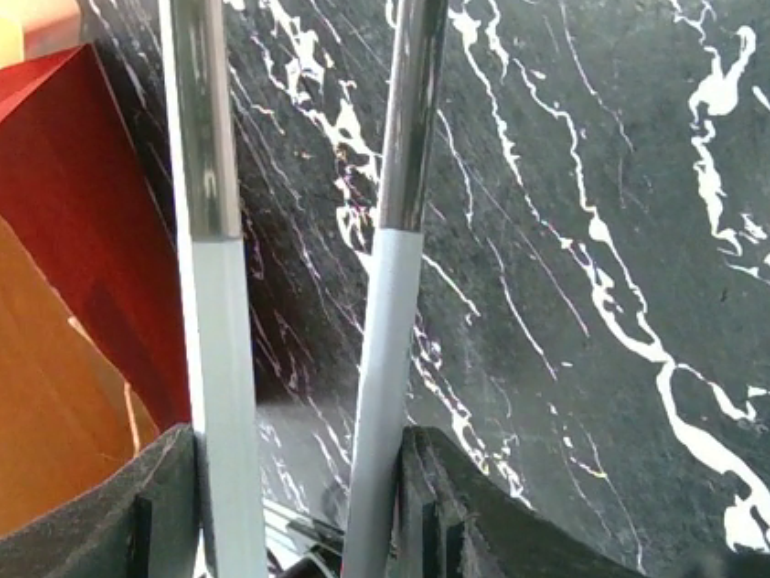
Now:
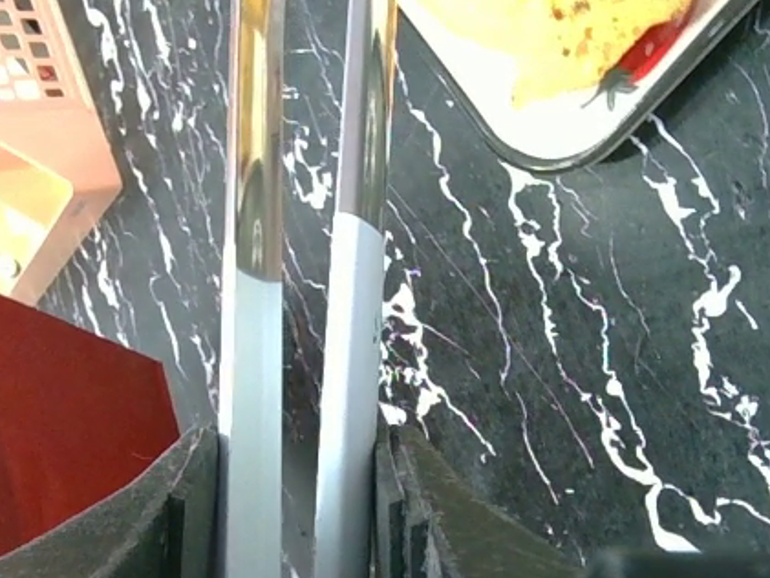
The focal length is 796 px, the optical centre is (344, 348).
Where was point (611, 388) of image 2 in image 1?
[595, 231]
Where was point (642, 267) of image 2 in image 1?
[611, 45]
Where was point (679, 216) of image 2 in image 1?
out of view
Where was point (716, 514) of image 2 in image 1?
[748, 408]
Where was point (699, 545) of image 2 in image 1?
[731, 446]
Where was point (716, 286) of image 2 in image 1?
[719, 65]
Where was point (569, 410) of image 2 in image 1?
[550, 261]
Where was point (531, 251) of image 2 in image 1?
[467, 37]
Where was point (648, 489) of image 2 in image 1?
[658, 368]
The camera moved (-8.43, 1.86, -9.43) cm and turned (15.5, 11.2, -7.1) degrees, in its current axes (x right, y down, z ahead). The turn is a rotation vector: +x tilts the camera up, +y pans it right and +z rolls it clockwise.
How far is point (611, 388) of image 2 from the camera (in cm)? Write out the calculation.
Match in image 1: (595, 231)
Lens distortion: small
Corrected for the turn = (595, 231) rotated by (-15.5, -11.2, 7.1) degrees = (430, 469)
Disparity in x = 430 - 611 = -181 px
Pixels from centre = 430 - 344 = 86 px
Depth = (focal length * move right - pixels from centre * move ahead) / disparity = (796 * (-8.43) - 86 * (-9.43)) / (-181) = (-6710.28 - (-810.98)) / (-181) = -5899.3 / (-181) = 32.6 cm
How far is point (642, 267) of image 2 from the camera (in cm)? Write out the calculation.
Match in image 1: (611, 45)
Lens distortion: small
Corrected for the turn = (611, 45) rotated by (-15.5, -11.2, 7.1) degrees = (455, 304)
Disparity in x = 455 - 642 = -187 px
Pixels from centre = 455 - 344 = 111 px
Depth = (focal length * move right - pixels from centre * move ahead) / disparity = (796 * (-8.43) - 111 * (-9.43)) / (-187) = (-6710.28 - (-1046.73)) / (-187) = -5663.55 / (-187) = 30.3 cm
